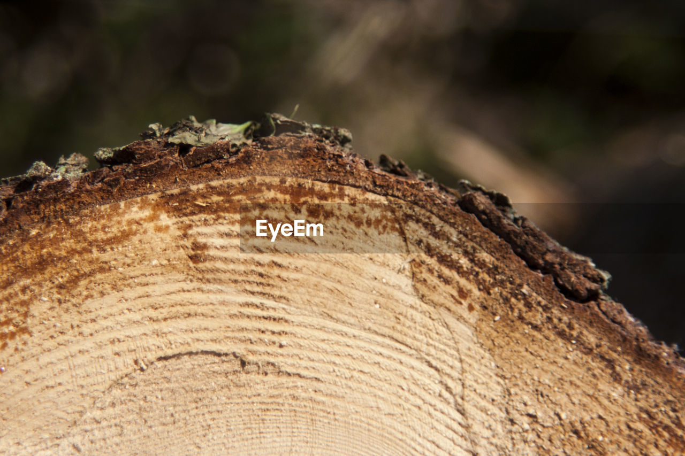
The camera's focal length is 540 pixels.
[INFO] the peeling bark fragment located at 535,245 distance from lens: 5.1 inches
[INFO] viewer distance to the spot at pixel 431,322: 4.9 inches
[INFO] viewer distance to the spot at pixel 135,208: 4.8 inches
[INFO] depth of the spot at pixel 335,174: 5.0 inches
